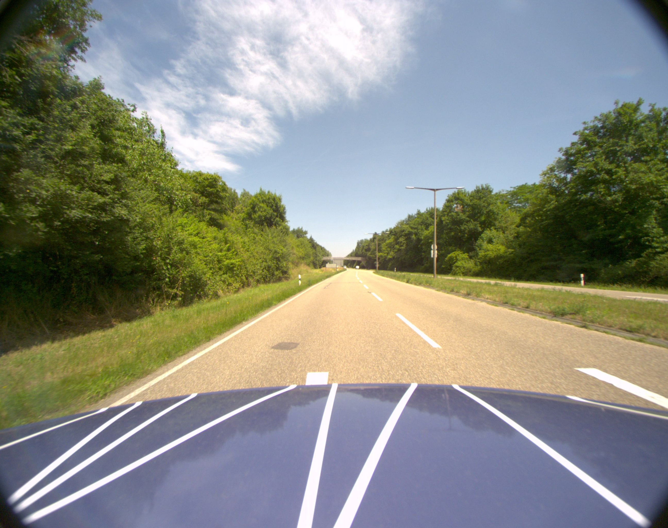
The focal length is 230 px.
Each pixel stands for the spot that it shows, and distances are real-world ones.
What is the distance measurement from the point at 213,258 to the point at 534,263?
32.8 m

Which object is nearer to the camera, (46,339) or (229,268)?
(46,339)

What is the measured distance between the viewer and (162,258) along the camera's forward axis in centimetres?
998

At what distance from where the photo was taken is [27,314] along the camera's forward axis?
570 centimetres

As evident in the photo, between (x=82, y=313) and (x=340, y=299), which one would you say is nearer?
(x=82, y=313)

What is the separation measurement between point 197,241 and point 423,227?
49.4 metres

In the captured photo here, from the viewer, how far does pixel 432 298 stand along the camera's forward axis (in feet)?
38.7

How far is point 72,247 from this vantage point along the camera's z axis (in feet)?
22.7

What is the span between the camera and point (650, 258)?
16.6m

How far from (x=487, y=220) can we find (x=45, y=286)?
4798 cm

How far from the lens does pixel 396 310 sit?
343 inches

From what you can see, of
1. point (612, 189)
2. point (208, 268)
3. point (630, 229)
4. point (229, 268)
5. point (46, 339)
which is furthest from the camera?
point (612, 189)

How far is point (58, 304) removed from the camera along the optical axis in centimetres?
678

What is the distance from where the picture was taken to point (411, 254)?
58.4m

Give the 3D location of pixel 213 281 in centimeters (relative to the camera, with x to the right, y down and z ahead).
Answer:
(-650, 77, 1244)

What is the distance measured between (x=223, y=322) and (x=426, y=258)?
50864 millimetres

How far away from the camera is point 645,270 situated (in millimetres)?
17078

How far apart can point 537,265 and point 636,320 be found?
23.9 m

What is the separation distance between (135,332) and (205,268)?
17.7 feet

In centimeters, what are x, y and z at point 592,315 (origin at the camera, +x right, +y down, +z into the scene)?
(672, 127, 612)

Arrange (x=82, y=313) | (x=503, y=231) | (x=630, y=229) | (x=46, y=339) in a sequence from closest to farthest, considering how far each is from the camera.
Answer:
1. (x=46, y=339)
2. (x=82, y=313)
3. (x=630, y=229)
4. (x=503, y=231)

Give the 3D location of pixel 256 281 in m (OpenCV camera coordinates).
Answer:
(-6.24, 1.17, 18.44)
